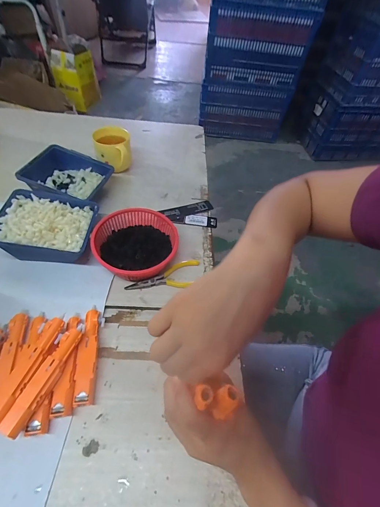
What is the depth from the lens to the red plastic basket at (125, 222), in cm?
43.1
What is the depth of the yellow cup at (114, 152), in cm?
56.9
